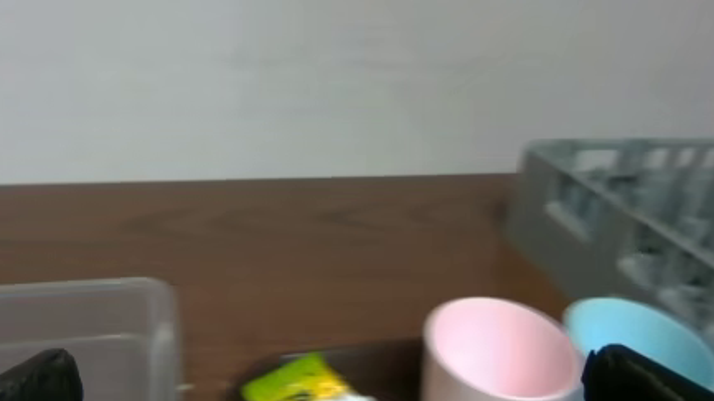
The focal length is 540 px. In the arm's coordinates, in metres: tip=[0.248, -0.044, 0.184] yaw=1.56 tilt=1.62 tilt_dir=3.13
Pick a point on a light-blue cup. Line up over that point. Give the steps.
Light-blue cup: at (604, 322)
Where the gripper would land: below the image
Offset right in the image ≈ 0.170 m
Offset up in the image ≈ 0.178 m
Image right, in the arm's axes = (cos(yaw), sin(yaw)) = (cos(1.56), sin(1.56)) = (0.011, 1.000)
Image up, in the arm's axes = (-sin(yaw), cos(yaw)) = (-1.000, 0.011)
Move = offset right · image right + offset up · image up = 0.170 · (0.011, 1.000) + 0.178 · (-1.000, 0.011) = (-0.176, 0.172) m
New position = tip + move = (0.248, -0.044) + (-0.176, 0.172) = (0.072, 0.128) m
Distance to move = √((-0.176)² + 0.172²) = 0.246 m
Lined up to begin with (within 0.02 m)? 0.246 ≥ 0.02, so no
